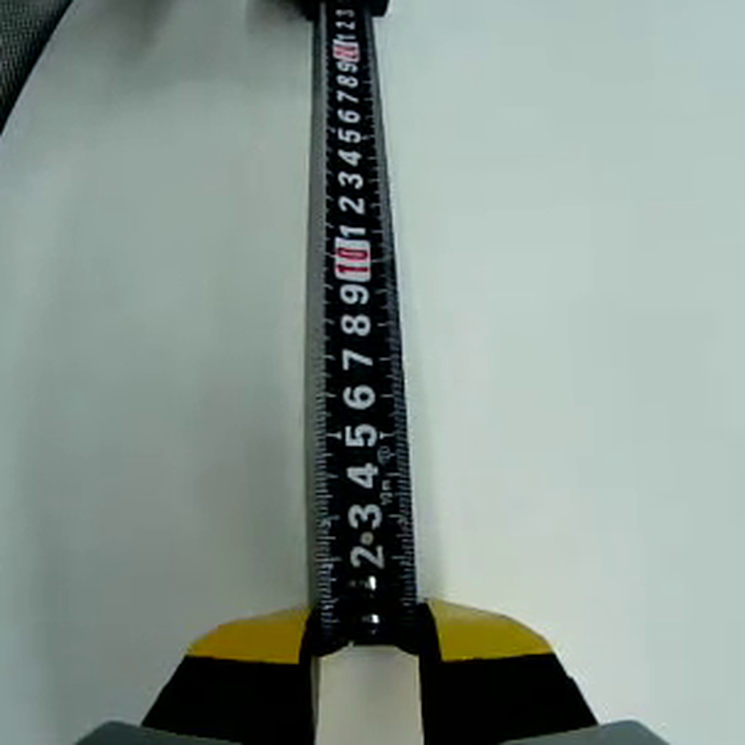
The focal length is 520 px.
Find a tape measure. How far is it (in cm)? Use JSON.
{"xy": [366, 569], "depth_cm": 11.5}
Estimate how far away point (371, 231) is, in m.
0.14
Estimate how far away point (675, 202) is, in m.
0.16
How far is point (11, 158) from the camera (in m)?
0.19
